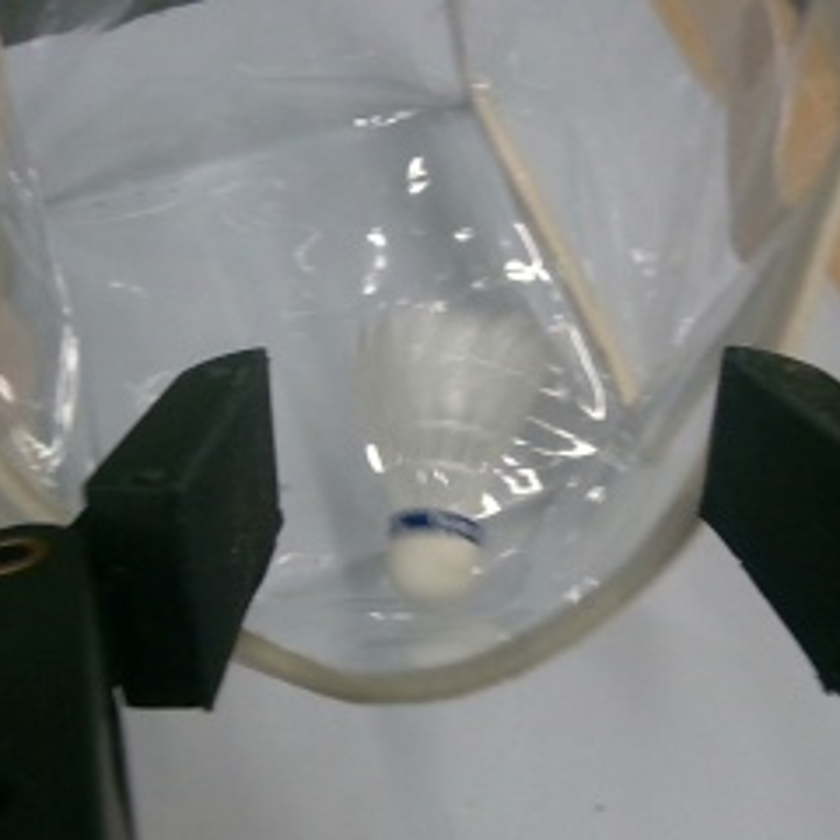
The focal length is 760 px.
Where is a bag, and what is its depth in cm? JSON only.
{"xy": [481, 201], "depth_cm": 36.4}
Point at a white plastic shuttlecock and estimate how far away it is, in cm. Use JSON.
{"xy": [449, 358], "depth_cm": 33.4}
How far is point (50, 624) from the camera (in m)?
0.063
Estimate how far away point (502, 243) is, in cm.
35.7
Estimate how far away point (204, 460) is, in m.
0.079
